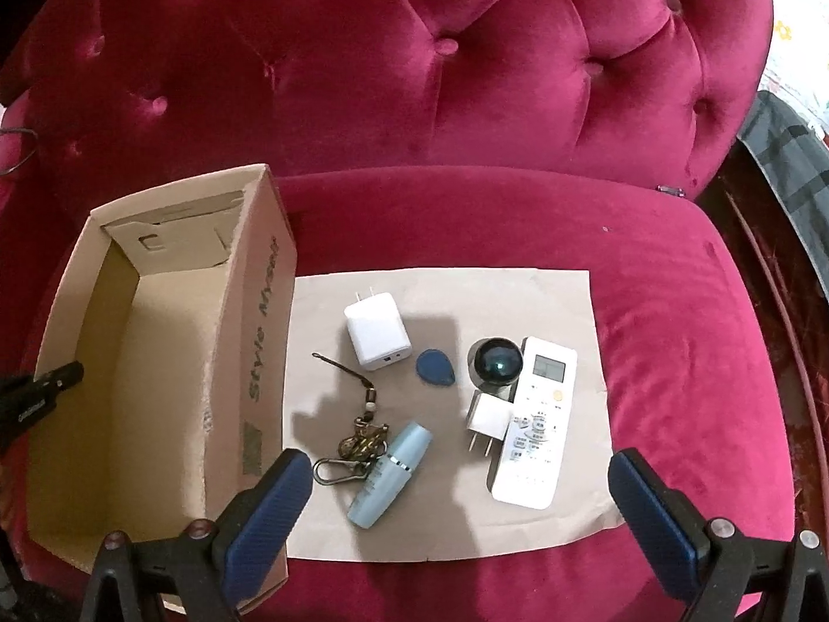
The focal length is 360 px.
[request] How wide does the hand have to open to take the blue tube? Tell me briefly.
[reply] About 3 centimeters.
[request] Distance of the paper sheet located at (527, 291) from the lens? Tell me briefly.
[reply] About 32 centimeters.
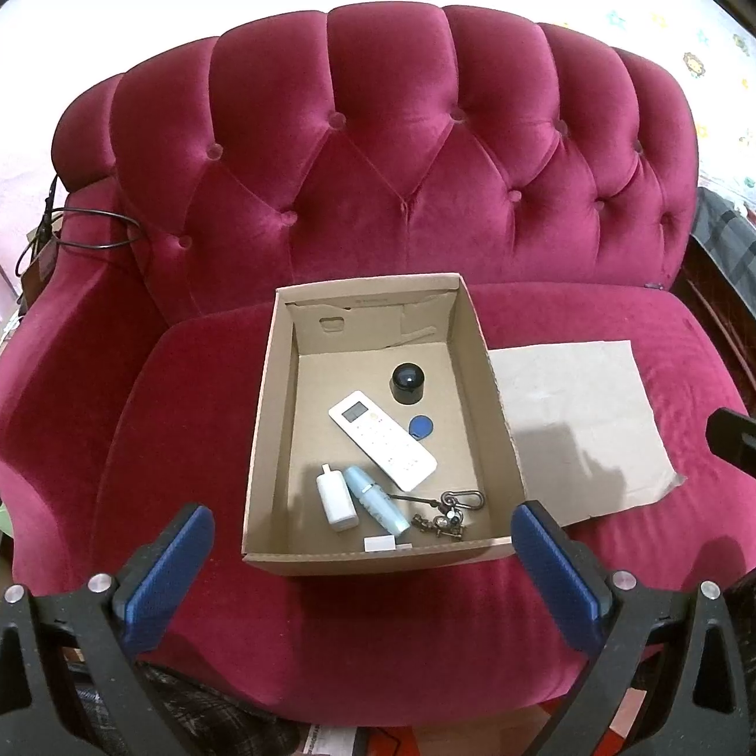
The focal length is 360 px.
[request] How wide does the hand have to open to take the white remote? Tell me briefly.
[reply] About 5 centimeters.
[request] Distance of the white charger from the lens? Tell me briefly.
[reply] About 32 centimeters.
